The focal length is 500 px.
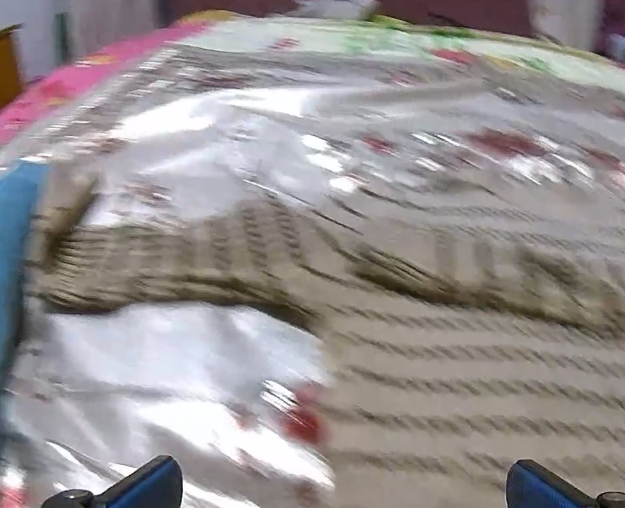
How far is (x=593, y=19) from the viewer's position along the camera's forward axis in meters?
1.659

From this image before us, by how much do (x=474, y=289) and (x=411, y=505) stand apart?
15.9 centimetres

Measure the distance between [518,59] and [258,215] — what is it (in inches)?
35.99

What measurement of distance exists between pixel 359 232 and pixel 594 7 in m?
1.989

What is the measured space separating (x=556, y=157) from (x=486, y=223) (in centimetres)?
21.3

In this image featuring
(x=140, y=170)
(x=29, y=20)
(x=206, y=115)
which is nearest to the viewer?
(x=140, y=170)

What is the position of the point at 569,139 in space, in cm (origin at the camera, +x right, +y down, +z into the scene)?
(32.7, -16.3, 57.6)

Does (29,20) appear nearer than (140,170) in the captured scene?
No

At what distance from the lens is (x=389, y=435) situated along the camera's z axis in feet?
0.723

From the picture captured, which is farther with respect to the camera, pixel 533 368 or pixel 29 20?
pixel 29 20

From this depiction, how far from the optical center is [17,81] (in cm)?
127.3

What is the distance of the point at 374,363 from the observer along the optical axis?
0.854 ft

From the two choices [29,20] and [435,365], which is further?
[29,20]

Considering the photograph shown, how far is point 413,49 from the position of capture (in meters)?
1.003

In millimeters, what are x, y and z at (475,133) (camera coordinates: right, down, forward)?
(191, -151, 562)

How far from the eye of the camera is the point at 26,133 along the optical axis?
0.646 m

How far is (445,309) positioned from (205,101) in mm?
419

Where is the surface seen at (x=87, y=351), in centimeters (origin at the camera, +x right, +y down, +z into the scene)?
(-13.5, 5.3, 27.1)

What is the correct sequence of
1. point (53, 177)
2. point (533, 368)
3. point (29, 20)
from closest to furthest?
1. point (533, 368)
2. point (53, 177)
3. point (29, 20)

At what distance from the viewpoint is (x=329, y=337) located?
0.923 feet

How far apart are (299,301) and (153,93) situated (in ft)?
1.819

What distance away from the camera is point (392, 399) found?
0.239 meters

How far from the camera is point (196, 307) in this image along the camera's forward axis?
29.7cm
